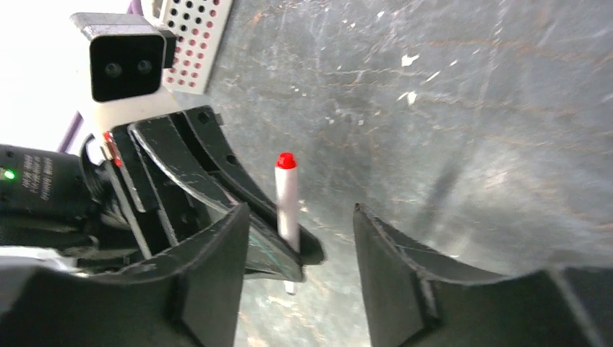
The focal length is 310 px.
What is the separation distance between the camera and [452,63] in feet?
0.578

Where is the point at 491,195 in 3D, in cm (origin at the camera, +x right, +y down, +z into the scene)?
(9.4, 1.1, 15.6)

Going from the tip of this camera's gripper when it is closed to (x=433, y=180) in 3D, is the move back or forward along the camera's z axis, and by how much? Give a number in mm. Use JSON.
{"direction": "forward", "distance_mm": 32}

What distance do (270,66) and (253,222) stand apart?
220 millimetres

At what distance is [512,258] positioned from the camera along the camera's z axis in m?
0.148

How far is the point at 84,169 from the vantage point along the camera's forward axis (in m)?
0.215

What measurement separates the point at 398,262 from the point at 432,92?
0.136 meters

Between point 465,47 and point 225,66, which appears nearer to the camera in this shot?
point 465,47

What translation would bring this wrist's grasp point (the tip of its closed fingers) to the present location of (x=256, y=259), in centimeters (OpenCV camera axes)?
(-2.4, 2.8, 1.7)

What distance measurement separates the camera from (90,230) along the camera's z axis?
9.57 inches

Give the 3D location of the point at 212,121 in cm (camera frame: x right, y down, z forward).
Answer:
(-5.8, -3.4, 19.7)

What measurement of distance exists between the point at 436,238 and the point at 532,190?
55mm

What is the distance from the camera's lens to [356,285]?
222 millimetres

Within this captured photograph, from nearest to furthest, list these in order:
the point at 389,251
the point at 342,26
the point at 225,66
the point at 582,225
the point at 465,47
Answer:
the point at 389,251, the point at 582,225, the point at 465,47, the point at 342,26, the point at 225,66

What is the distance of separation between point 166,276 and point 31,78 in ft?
2.311

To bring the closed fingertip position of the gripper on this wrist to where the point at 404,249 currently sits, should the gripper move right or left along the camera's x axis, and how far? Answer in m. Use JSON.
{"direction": "right", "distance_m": 0.031}

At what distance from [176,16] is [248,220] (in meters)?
0.356

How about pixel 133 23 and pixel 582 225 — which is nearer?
pixel 582 225

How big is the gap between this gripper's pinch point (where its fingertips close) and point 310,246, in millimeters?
23

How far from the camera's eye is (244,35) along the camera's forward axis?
1.253 feet

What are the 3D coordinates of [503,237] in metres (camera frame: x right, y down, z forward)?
(0.097, 0.031, 0.152)

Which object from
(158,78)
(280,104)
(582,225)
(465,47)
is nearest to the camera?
(582,225)

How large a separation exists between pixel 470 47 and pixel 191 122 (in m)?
0.164

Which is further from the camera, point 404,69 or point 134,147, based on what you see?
point 404,69

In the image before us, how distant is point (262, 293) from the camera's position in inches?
12.49

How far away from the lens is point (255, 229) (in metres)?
0.159

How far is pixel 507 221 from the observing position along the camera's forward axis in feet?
0.494
